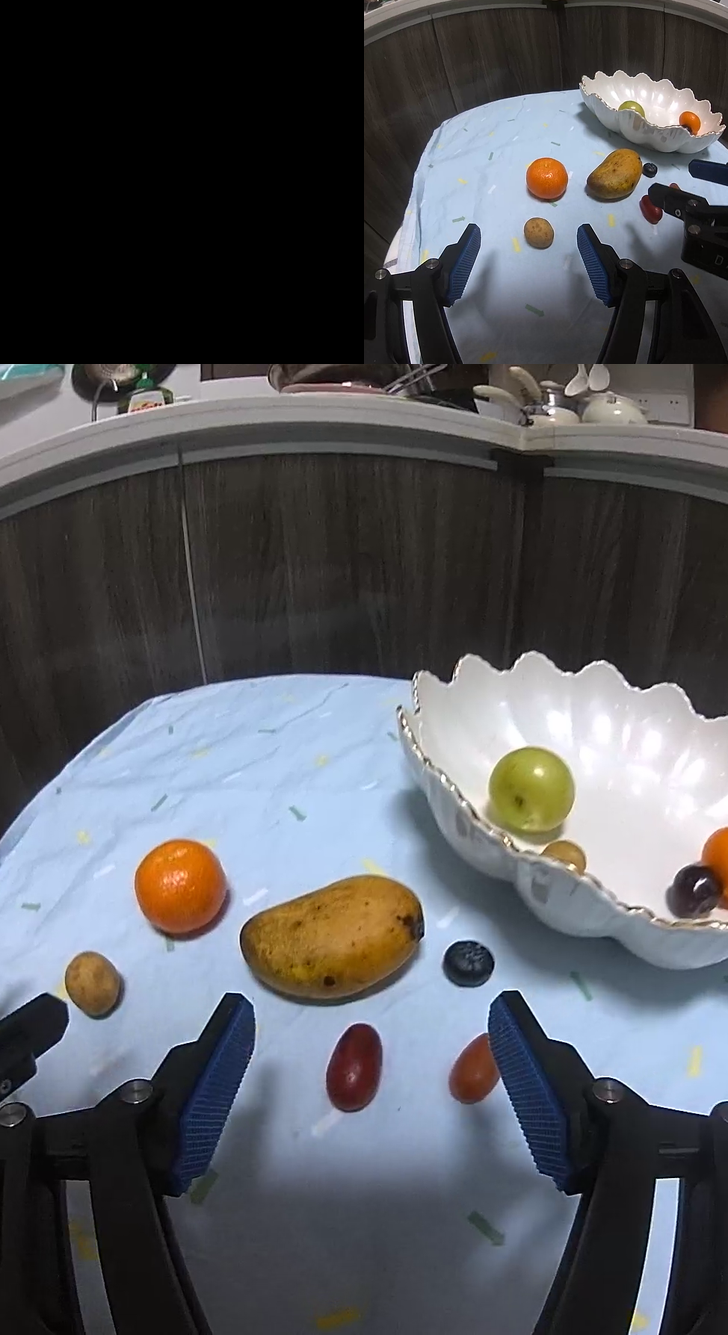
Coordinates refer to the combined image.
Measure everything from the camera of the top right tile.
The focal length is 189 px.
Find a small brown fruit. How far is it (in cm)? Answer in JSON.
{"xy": [539, 233], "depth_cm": 15.2}
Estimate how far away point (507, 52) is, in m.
0.465
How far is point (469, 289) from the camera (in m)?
0.136
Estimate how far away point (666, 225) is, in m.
0.153
